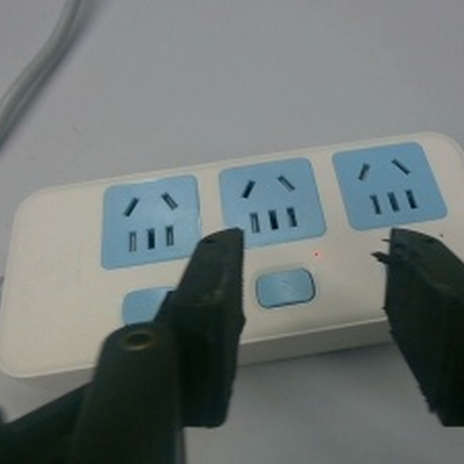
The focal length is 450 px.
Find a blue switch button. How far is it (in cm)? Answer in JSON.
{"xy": [283, 289], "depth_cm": 14.1}
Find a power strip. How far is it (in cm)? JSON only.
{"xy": [67, 302], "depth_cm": 14.3}
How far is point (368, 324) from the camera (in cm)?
13.6
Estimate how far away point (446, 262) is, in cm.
8.7
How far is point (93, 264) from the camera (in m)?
0.149
